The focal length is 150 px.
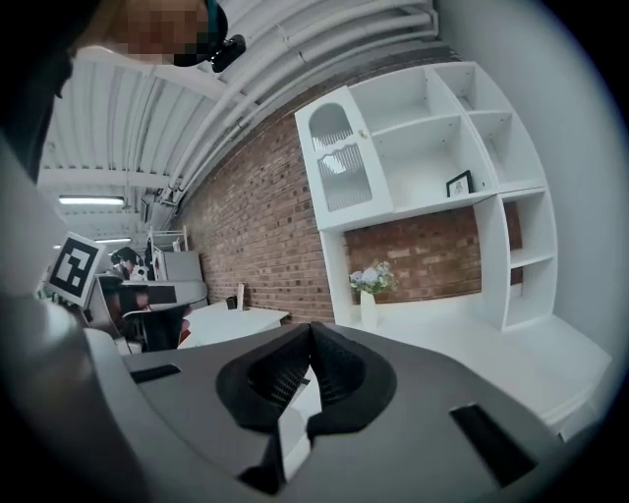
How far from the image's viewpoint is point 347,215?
537mm

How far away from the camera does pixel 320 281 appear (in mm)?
978

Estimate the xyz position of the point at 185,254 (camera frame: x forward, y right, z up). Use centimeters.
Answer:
(165.3, -174.1, -8.6)

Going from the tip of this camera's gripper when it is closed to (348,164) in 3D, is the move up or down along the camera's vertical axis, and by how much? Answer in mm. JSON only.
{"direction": "up", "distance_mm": 379}

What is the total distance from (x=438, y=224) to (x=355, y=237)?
17.98 inches

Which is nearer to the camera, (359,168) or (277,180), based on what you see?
(359,168)

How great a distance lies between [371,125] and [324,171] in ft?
1.52

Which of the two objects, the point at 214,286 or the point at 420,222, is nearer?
the point at 420,222

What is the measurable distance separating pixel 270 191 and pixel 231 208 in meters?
0.59

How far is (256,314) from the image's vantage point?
1133mm

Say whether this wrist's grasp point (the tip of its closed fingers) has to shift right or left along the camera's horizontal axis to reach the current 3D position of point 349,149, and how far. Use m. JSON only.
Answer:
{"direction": "right", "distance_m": 0.149}

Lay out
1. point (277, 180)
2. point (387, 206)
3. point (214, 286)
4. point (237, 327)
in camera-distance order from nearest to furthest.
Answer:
point (387, 206) → point (237, 327) → point (277, 180) → point (214, 286)

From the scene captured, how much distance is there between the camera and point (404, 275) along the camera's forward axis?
722mm

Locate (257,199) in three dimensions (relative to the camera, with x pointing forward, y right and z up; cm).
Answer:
(121.8, -49.1, 42.8)

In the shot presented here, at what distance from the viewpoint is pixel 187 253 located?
1.68m

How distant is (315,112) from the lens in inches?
22.03

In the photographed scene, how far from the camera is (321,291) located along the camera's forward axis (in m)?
0.98

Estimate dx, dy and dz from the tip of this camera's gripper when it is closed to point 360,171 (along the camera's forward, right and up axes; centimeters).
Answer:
(39.6, 18.2, 34.2)

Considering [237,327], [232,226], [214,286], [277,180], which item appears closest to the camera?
[237,327]

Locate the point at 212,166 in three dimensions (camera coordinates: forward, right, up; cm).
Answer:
(161.3, -134.2, 110.2)

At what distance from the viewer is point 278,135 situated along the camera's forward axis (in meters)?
1.06

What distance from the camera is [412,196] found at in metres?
0.62

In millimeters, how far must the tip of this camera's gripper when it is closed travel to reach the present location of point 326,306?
932

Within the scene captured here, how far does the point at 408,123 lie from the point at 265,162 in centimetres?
110.3

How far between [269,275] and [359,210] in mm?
946

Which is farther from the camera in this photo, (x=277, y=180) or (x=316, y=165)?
(x=277, y=180)

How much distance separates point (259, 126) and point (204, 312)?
1.99m
